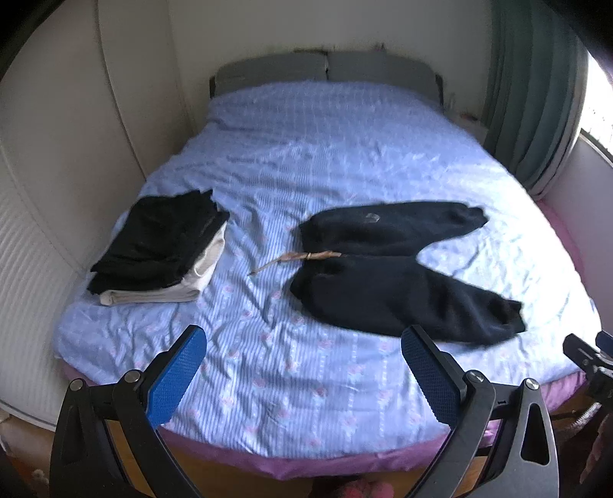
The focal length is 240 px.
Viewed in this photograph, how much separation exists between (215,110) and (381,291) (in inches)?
59.07

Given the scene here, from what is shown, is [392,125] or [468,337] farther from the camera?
[392,125]

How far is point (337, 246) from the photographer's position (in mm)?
460

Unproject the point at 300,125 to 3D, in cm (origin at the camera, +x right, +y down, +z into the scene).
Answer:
(-1.4, -63.2, 97.1)

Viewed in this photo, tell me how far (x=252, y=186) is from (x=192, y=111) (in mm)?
1969

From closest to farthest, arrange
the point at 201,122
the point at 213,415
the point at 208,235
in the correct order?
1. the point at 213,415
2. the point at 208,235
3. the point at 201,122

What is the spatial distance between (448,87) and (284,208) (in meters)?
2.151

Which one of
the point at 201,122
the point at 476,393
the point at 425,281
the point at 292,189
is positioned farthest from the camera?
the point at 201,122

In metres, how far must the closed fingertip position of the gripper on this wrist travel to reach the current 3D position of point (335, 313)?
0.271

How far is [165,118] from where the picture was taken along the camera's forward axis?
59.28 inches

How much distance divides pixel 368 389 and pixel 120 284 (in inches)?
20.36

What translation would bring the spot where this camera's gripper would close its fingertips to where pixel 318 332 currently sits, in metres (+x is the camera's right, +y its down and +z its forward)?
(0.026, 0.089, 0.258)

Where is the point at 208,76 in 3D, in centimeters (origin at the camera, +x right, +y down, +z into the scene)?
(-86.8, -168.5, 153.6)

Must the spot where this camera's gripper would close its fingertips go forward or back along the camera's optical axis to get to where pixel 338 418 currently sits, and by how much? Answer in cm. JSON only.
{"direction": "forward", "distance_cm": 16.8}

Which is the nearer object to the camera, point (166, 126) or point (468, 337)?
point (468, 337)

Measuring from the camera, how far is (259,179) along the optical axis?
66.3 cm

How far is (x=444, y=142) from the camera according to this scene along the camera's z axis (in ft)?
2.839

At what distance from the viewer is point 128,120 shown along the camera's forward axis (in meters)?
1.097

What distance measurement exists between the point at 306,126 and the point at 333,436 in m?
1.106

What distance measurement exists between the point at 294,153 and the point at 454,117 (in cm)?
185.7

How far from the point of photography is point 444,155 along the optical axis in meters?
0.768

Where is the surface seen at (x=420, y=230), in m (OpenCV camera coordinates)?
(0.265, -0.067, 0.483)

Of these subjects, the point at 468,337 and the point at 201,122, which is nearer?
the point at 468,337

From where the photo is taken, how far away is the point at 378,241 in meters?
0.467

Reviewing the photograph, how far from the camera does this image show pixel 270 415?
312mm

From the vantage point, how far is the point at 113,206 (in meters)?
1.149

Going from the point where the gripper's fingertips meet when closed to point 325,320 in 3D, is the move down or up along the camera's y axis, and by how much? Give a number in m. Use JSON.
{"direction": "down", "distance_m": 0.068}
